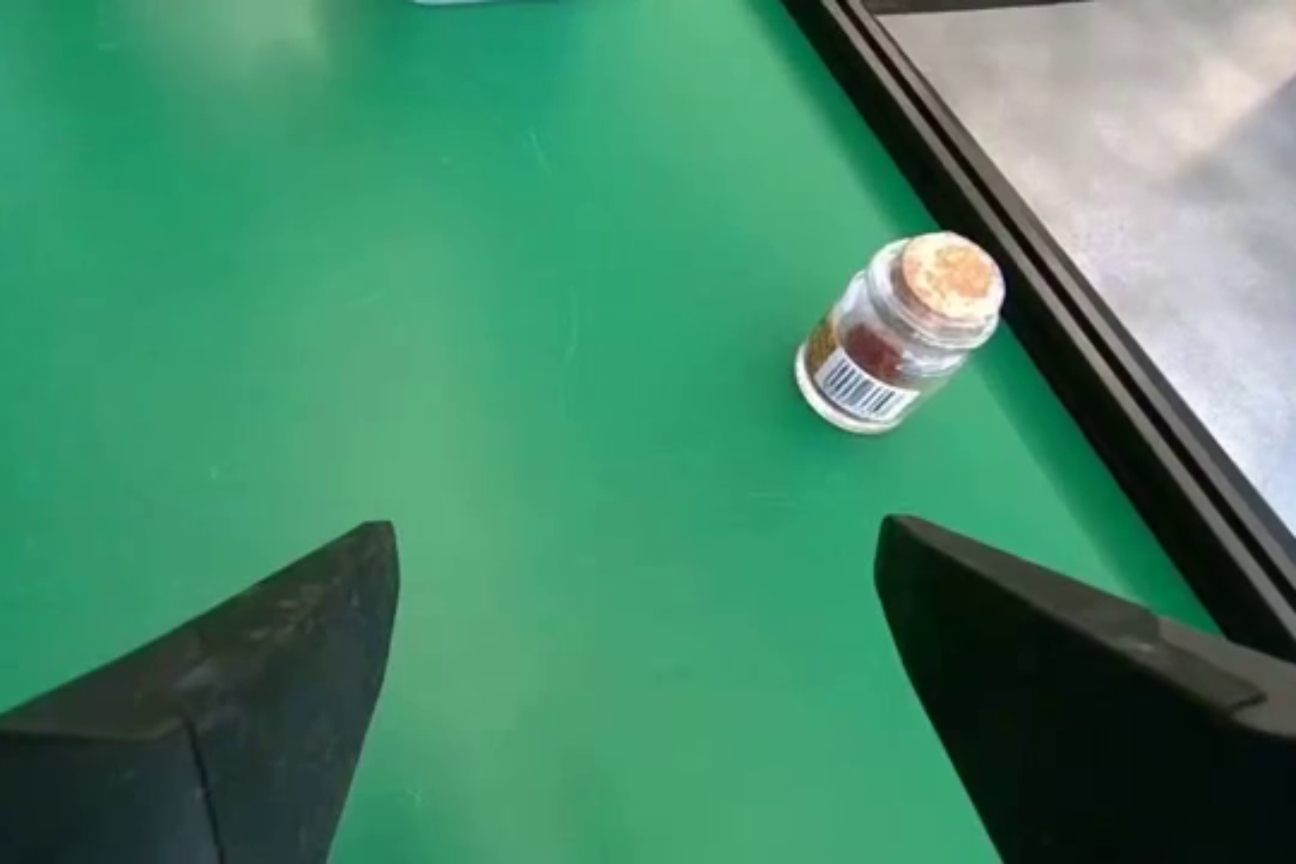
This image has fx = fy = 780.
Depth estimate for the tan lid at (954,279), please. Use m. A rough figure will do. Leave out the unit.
0.21
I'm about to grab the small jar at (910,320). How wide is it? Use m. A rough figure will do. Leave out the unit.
0.04
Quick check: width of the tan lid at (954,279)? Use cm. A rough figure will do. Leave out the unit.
3
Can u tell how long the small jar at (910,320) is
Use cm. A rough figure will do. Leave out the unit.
6
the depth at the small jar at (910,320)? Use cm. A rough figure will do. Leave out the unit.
21
